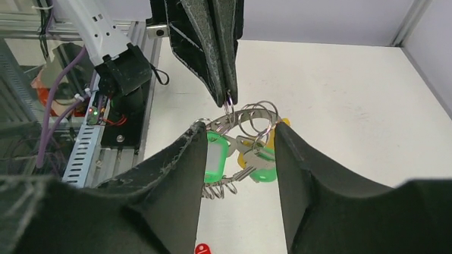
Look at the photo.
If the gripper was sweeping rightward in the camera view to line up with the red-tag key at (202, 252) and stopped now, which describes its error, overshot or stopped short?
Overshot
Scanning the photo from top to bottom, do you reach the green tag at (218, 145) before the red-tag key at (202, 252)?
Yes
